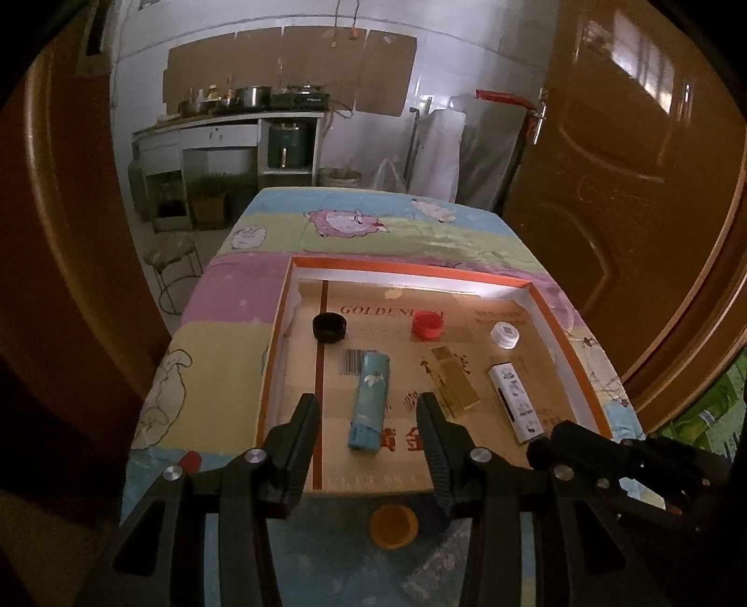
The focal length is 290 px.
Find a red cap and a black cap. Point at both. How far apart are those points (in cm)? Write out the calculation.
Red cap: pixel (427, 325), depth ≈ 26.6 cm
Black cap: pixel (329, 326), depth ≈ 24.8 cm
Gap in the image plane ≈ 8.9 cm
Depth gap = 26.6 - 24.8 = 1.8 cm
Total distance = √(gap in the image plane² + depth gap²) = √(8.9² + 1.8²) = 9.1 cm
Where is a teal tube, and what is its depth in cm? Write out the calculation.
Location: (370, 393)
Edge pixels: (356, 399), (386, 404)
Size in pixels = √((386 - 356)² + (404 - 399)²) = 30 px
True size ≈ 2.2 cm
Depth = focal length × true size / size in pixels = 290 × 2.2 / 30 = 21.3 cm
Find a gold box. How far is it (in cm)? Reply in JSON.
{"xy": [454, 377], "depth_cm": 22.3}
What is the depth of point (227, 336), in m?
0.240
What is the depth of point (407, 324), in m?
0.282
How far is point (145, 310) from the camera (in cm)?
19.1
